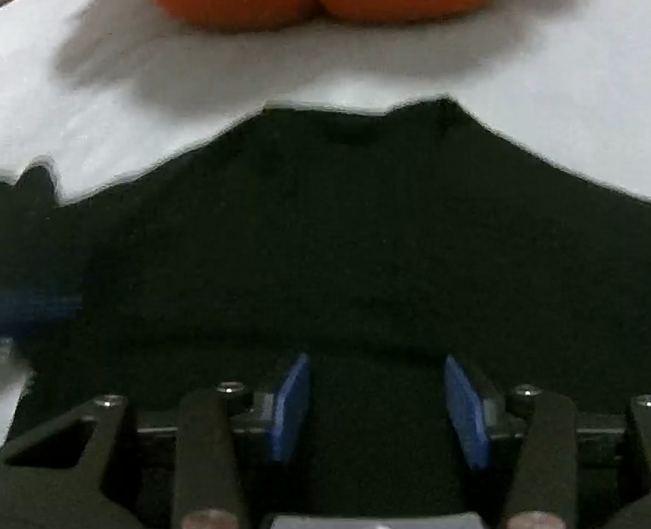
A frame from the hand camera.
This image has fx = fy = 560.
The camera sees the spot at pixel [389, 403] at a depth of 15 cm.
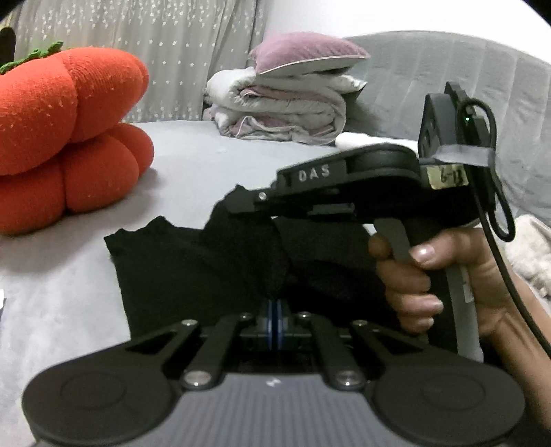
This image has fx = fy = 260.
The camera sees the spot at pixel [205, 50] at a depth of 162 cm.
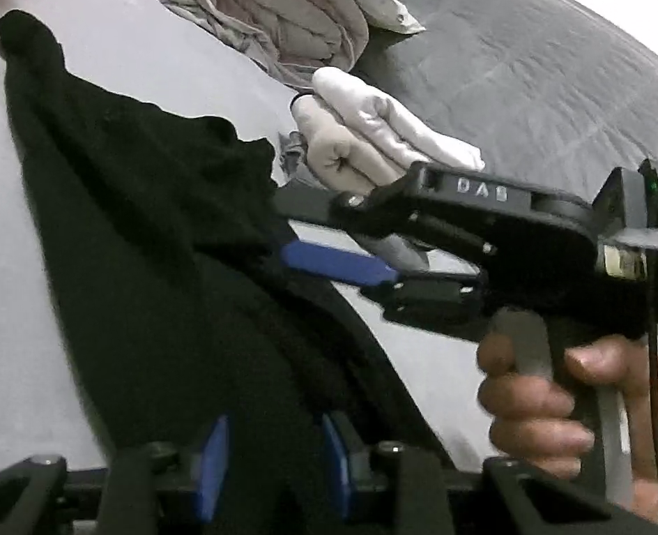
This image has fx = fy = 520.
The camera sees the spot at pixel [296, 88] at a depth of 106 cm.
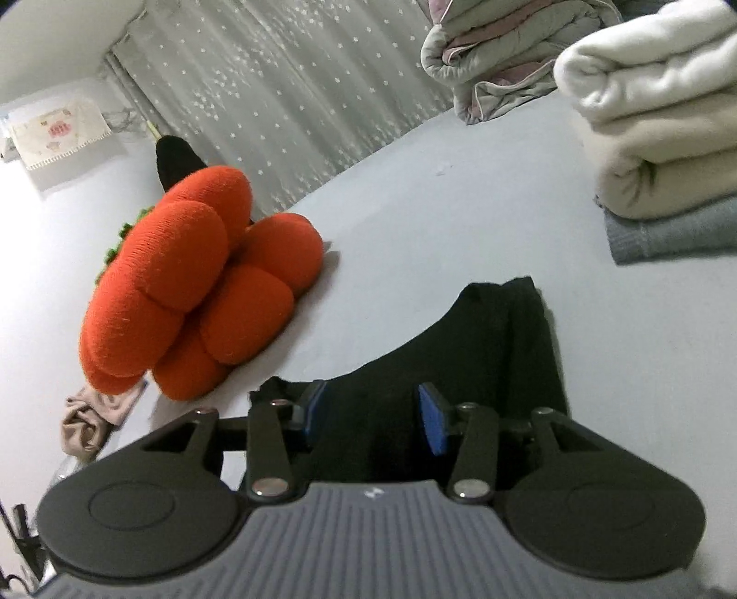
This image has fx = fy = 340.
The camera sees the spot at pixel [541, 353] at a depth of 15 cm.
